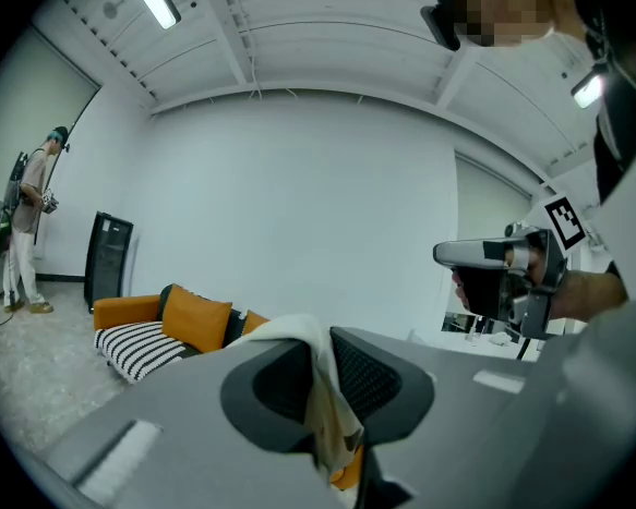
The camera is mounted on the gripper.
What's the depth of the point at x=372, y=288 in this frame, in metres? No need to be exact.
Somewhere near 1.07 metres.

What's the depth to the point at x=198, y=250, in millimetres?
The camera is 1239 millimetres from the point at x=198, y=250.

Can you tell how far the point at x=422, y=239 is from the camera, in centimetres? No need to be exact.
107 centimetres or so.

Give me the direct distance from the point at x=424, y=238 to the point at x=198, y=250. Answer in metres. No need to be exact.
Around 1.81 metres, point to point.

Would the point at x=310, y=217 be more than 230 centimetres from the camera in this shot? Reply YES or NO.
NO.

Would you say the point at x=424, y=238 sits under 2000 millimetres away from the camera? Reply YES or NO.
YES.

